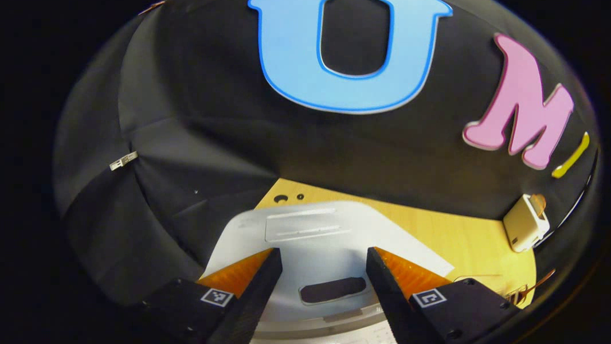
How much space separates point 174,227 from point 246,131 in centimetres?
51.9

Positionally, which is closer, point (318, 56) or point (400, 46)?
point (400, 46)

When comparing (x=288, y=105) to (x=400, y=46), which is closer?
(x=400, y=46)

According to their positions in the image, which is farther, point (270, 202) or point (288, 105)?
point (270, 202)

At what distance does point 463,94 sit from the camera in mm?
199

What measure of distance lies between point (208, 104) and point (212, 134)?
0.378ft

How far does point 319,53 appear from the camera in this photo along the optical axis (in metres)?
0.239

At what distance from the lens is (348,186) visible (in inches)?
21.08

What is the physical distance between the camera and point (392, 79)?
9.31 inches

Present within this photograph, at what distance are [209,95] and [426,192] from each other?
646mm

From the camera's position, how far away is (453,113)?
236 millimetres

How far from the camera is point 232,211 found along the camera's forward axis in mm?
689

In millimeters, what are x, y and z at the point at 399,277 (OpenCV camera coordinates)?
(58, 77, 88)

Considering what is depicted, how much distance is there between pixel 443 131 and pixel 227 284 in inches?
15.83

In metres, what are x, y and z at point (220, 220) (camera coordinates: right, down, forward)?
(-0.354, 0.222, 0.681)

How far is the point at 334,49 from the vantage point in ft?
0.750

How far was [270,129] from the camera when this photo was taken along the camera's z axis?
0.415m

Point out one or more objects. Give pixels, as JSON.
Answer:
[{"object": "rice cooker", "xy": [325, 250]}]
